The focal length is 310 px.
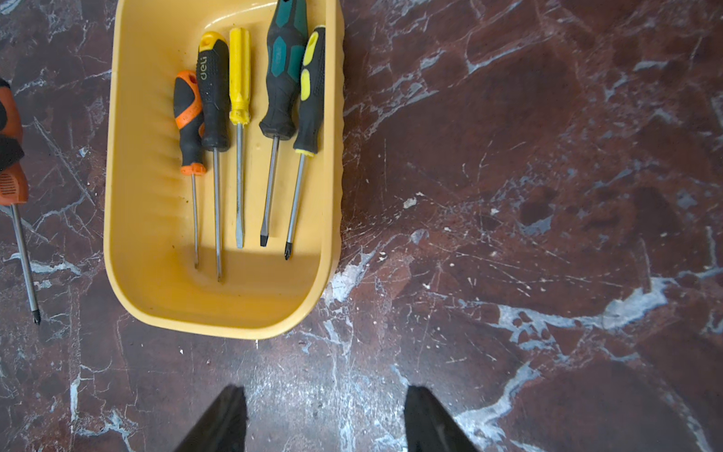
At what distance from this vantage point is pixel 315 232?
22.9 centimetres

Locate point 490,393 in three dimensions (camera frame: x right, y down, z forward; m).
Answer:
(0.079, 0.098, 0.207)

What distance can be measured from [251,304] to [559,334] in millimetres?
197

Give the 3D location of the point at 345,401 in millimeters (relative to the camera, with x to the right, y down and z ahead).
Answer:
(-13, 117, 224)

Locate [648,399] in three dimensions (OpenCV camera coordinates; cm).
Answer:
(15.6, 8.9, 19.2)

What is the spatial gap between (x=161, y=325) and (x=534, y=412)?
23.3cm

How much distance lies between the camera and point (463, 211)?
0.700 ft

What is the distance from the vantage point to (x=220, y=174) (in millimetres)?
249

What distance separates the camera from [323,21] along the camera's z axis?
0.233m

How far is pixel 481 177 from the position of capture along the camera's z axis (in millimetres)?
212

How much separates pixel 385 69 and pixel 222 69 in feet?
0.416

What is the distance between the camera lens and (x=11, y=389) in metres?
0.295

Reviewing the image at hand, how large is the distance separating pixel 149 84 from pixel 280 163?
0.117 meters

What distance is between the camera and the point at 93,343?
274mm

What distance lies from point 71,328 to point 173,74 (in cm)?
25.6

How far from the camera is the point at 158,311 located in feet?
0.624

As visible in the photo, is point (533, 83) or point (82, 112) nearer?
point (533, 83)

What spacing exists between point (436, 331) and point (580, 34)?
0.194m

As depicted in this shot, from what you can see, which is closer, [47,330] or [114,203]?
[114,203]

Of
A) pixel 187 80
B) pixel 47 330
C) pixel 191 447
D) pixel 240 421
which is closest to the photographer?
pixel 191 447

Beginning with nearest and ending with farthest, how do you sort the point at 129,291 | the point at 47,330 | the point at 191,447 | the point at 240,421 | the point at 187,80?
the point at 191,447 < the point at 240,421 < the point at 129,291 < the point at 187,80 < the point at 47,330

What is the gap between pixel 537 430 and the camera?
20.1 cm

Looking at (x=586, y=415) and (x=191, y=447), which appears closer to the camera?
(x=191, y=447)
